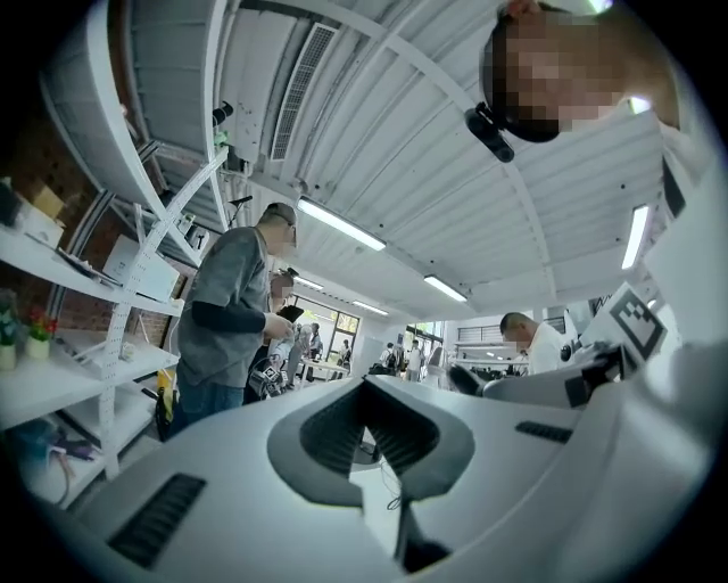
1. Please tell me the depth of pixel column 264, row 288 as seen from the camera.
675 mm
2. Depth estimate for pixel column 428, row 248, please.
2689 mm
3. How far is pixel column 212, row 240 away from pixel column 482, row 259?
3759 mm
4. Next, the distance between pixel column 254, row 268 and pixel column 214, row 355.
352 mm
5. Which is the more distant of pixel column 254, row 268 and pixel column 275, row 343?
pixel column 275, row 343
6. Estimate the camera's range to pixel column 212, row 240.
1396 mm
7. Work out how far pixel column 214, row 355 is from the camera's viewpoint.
460 mm
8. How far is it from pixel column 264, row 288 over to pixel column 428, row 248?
2599 mm
